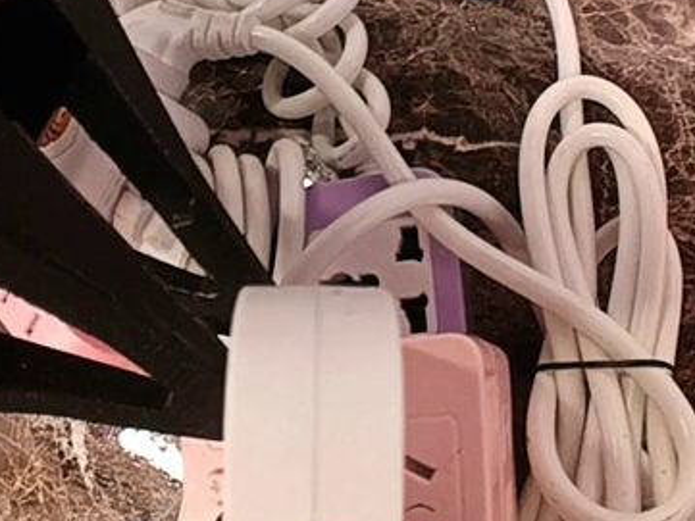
| viewer distance to point (x=457, y=141) | 211 mm. |
| camera-to-point (x=694, y=124) distance | 190 mm. |
| point (x=443, y=193) camera depth | 168 mm. |
| farther from viewpoint point (x=597, y=385) vs point (x=513, y=337) | Point (x=513, y=337). |
